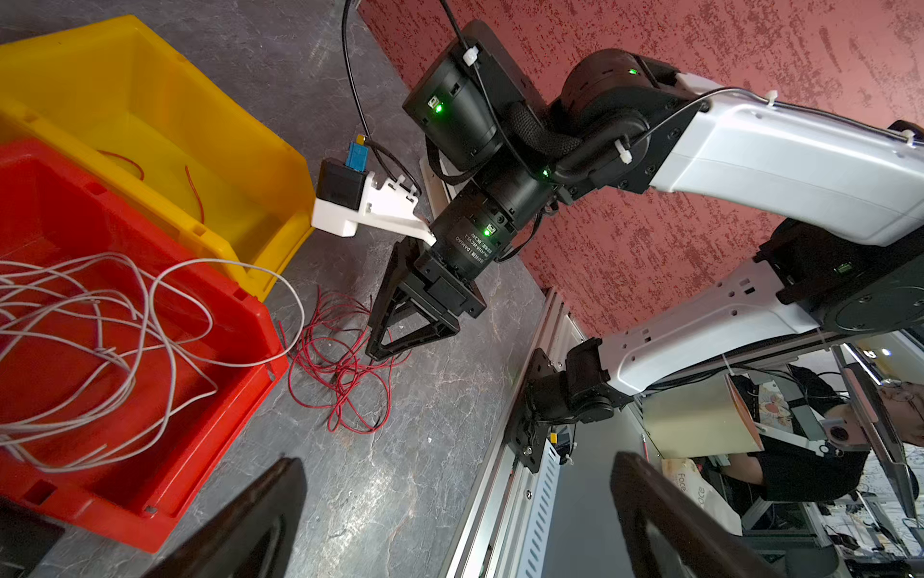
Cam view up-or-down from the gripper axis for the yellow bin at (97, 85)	up
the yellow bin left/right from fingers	26 cm left
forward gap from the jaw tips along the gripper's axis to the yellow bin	21 cm
